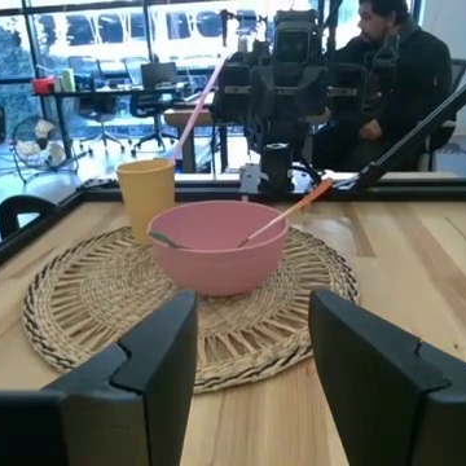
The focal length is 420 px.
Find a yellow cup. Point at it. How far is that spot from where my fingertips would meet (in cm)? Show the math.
Where the fingertips would meet: at (256, 310), depth ≈ 11.0 cm
Yellow cup: at (144, 175), depth ≈ 54.6 cm
Ahead = object depth - fingertip depth = 54.6 - 11.0 = 43.6 cm
Right of the fingertips ≈ -10.6 cm
Down from the fingertips ≈ -9.9 cm
Distance = √(ahead² + right² + down²) = √(43.6² + (-10.6)² + (-9.9)²) = 45.9 cm
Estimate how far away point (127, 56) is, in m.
4.382
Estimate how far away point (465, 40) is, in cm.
376.4
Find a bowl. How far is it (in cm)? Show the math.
Location: (216, 269)
Edge pixels: (153, 248), (282, 248)
Size in pixels = 282 - 153 = 129 px
True size ≈ 13.0 cm
Distance = focal length × true size / size in pixels = 420 × 13.0 / 129 = 42.3 cm
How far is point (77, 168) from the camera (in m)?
4.217
